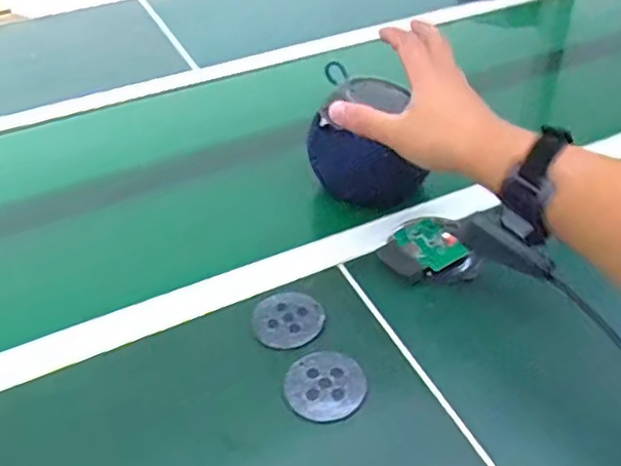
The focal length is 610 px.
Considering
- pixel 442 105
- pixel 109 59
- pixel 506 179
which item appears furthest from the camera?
pixel 109 59

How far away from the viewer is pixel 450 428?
0.44m

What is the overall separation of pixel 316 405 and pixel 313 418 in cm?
1.0

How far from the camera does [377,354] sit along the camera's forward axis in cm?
50.1

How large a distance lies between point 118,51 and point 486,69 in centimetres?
77.8

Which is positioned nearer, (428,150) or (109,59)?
(428,150)

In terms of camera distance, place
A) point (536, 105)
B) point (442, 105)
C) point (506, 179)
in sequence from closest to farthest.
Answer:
point (506, 179), point (442, 105), point (536, 105)

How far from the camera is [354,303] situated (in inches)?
21.34

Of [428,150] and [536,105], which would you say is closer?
[428,150]

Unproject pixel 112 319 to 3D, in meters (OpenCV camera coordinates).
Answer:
(-0.197, 0.086, 0.608)

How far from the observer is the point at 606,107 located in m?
1.35

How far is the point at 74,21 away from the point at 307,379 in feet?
3.09

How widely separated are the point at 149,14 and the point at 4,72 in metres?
0.34

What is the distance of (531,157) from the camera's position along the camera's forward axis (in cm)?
42.3

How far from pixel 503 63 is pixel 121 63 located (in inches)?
30.94

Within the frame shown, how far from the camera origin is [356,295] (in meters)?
0.55

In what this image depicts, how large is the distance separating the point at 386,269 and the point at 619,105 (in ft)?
3.34

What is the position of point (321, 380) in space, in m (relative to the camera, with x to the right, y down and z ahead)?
(0.009, 0.116, 0.478)

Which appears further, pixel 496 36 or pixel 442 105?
pixel 496 36

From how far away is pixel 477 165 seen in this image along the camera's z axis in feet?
1.48

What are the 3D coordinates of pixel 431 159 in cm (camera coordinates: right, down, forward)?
(9.6, -5.8, 47.6)

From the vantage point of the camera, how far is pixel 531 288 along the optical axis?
1.518 ft

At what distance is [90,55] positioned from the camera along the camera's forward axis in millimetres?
1158
